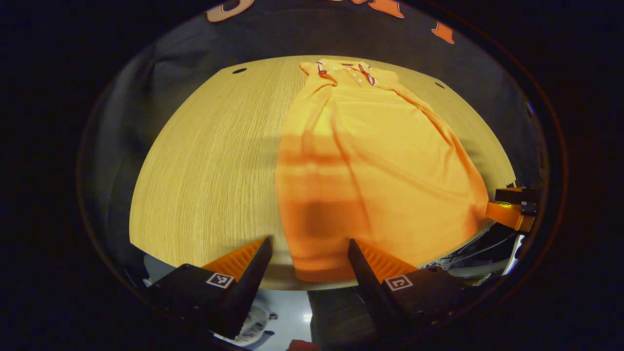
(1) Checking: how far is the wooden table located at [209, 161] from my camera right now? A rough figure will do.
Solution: ~20cm
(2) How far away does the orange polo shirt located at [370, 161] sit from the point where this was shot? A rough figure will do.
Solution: ~19cm
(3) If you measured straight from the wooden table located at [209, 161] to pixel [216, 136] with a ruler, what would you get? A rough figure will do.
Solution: ~6cm
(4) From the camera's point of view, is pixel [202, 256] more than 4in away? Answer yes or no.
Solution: Yes
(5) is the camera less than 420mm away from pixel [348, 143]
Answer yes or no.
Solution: Yes
